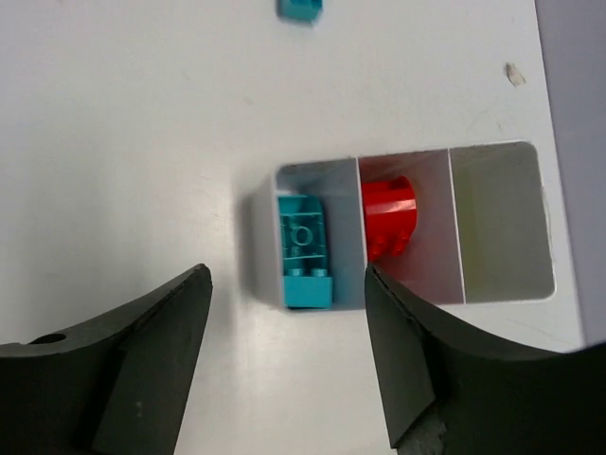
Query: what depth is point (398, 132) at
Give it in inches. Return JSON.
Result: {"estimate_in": 13.7}
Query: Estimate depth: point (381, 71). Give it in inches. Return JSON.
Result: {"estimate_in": 13.8}
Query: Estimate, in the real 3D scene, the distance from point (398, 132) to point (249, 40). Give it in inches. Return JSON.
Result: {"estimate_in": 6.1}
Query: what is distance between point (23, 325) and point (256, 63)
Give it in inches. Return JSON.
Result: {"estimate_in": 10.0}
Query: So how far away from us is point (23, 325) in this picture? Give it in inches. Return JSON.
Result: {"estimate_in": 9.2}
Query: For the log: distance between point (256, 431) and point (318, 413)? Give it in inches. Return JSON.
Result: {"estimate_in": 2.0}
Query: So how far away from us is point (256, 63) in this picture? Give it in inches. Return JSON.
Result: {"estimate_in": 12.1}
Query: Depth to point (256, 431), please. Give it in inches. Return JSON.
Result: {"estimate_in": 10.9}
